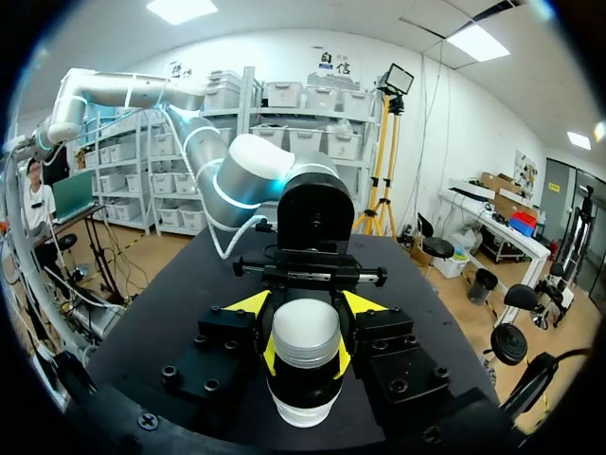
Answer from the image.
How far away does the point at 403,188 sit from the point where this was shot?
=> The camera is 7.3 ft from the point at 403,188.
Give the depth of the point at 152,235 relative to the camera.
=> Estimated at 6.1 ft.
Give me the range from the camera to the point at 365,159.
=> Roughly 5.8 ft from the viewpoint.
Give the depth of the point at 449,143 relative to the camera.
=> It's 6.5 ft away.
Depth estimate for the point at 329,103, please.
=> 4.9 ft from the camera.
